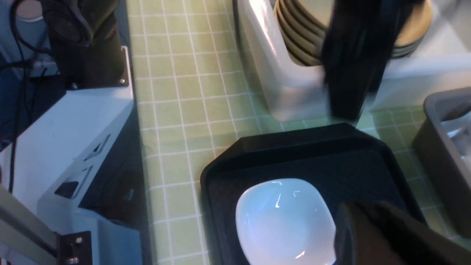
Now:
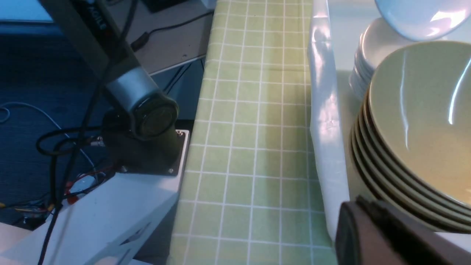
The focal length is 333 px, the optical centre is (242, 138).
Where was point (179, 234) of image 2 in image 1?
[146, 128]
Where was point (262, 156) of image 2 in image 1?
[201, 59]
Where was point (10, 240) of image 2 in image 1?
out of view
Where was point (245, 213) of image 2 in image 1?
[199, 103]
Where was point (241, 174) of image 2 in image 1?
[186, 75]
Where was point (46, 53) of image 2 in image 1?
out of view
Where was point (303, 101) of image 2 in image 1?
[223, 12]
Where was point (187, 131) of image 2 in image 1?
[125, 48]
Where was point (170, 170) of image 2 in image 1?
[122, 81]
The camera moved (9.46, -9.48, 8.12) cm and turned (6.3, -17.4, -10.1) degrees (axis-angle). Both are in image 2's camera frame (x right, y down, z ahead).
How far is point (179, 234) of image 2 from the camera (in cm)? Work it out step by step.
Same point in image 1: (146, 128)
Lens distortion: small
Without the rotation = (146, 128) rotated by (-6.3, 17.4, 10.1) degrees = (249, 157)
Disparity in y = 157 - 234 = -77 px
Pixels from centre = 157 - 138 = 19 px
Depth = (focal length * move down - pixels from centre * move ahead) / disparity = (333 * (-9.48) - 19 * 8.12) / (-77) = (-3156.84 - 154.28) / (-77) = -3311.12 / (-77) = 43.0 cm
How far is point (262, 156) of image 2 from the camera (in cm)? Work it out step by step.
Same point in image 1: (201, 59)
Lens distortion: small
Without the rotation = (201, 59) rotated by (-6.3, 17.4, 10.1) degrees = (314, 99)
Disparity in y = 99 - 156 = -57 px
Pixels from centre = 99 - 138 = -39 px
Depth = (focal length * move down - pixels from centre * move ahead) / disparity = (333 * (-9.48) - (-39) * 8.12) / (-57) = (-3156.84 - (-316.68)) / (-57) = -2840.16 / (-57) = 49.8 cm
